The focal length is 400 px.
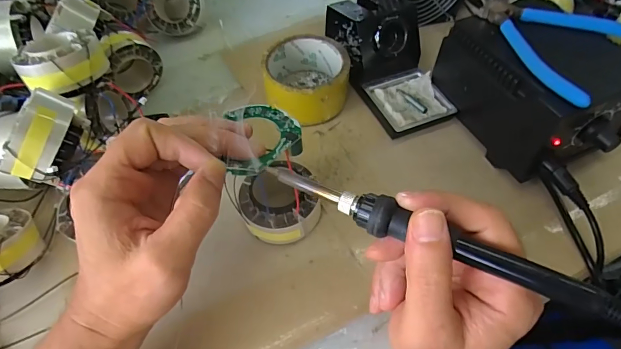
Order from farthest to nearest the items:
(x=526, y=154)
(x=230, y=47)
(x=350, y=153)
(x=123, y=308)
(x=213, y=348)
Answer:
(x=230, y=47) → (x=350, y=153) → (x=526, y=154) → (x=213, y=348) → (x=123, y=308)

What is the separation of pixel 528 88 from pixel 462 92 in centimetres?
7.2

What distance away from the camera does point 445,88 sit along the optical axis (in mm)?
397

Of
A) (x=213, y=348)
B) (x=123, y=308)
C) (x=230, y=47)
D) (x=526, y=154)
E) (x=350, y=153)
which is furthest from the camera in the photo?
(x=230, y=47)

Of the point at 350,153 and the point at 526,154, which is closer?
the point at 526,154

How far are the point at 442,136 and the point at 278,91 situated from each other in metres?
0.165

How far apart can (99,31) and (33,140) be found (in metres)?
0.160

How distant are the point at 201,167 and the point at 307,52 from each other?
0.246 m

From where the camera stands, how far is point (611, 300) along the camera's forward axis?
0.572ft

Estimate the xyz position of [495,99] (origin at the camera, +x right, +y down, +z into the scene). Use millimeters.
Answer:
(158, -64, 341)

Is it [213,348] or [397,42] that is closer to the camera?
[213,348]

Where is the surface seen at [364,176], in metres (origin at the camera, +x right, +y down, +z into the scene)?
(0.049, 0.002, 0.367)

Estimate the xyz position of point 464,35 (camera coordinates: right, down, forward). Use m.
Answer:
(0.135, -0.122, 0.351)

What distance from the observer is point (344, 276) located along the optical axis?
31.2cm

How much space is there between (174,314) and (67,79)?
201 millimetres

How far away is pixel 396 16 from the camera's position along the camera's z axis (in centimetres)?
38.1

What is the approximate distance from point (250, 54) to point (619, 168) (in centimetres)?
39.5

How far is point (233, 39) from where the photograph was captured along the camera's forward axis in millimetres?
489

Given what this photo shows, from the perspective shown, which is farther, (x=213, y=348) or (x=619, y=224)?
(x=619, y=224)

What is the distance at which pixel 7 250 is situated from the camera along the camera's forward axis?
285mm

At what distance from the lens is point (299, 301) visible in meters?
0.304

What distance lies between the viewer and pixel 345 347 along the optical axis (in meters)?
0.285

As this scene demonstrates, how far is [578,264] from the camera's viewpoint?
319mm
